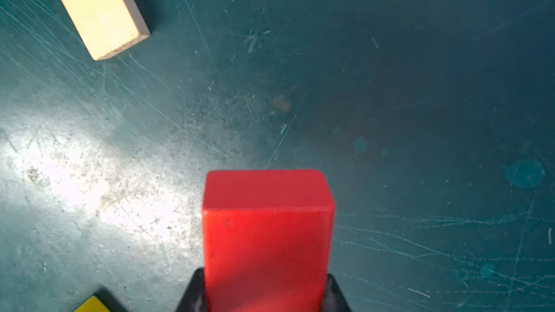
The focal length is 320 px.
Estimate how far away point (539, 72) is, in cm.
15.4
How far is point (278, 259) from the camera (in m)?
0.075
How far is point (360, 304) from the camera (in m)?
0.178
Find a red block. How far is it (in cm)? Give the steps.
Pixel: (266, 211)
Edge pixels: (206, 280), (326, 279)
Apparent span = sqrt((326 - 206)^2 + (280 - 279)^2) = 120 px
Actual span: about 2.9 cm
Distance = focal length * actual span / apparent span = 320 * 2.9 / 120 = 7.7 cm
